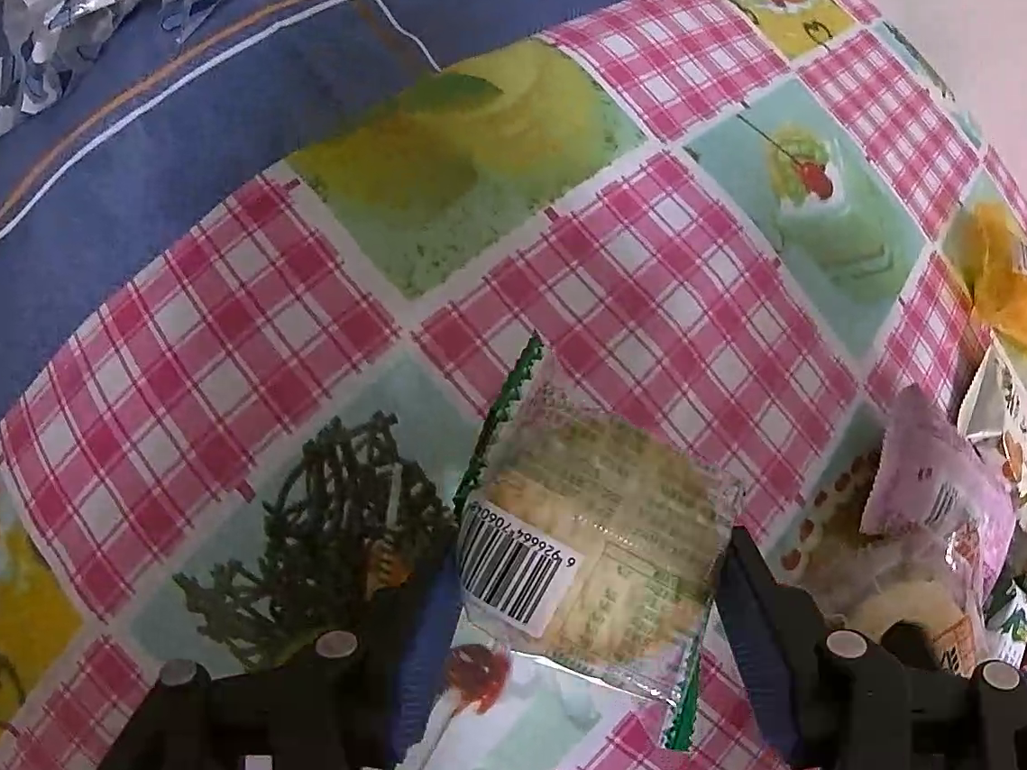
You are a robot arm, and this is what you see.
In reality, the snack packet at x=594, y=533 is 0.05 m wide.
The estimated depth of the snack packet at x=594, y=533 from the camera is 0.10 m.
